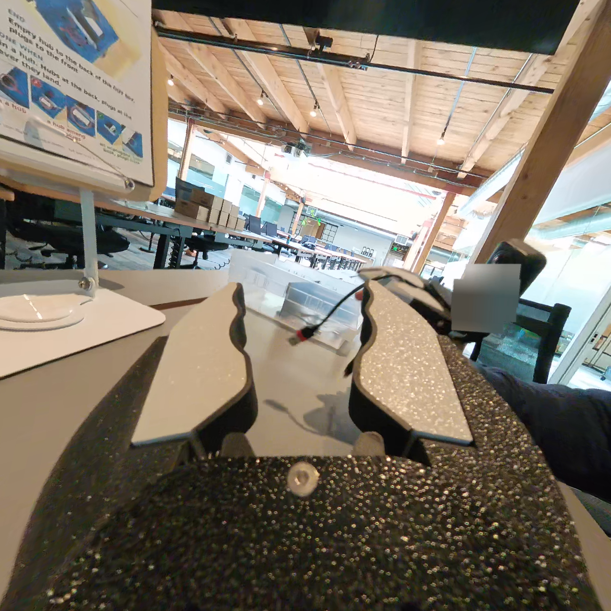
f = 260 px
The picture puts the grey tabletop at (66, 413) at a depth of 18.4 centimeters.
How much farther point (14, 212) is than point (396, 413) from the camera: 144.6 centimeters.
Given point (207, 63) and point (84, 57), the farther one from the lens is point (207, 63).
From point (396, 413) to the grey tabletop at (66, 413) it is 23.4 centimeters.
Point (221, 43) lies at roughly 351.3 centimeters from the camera.
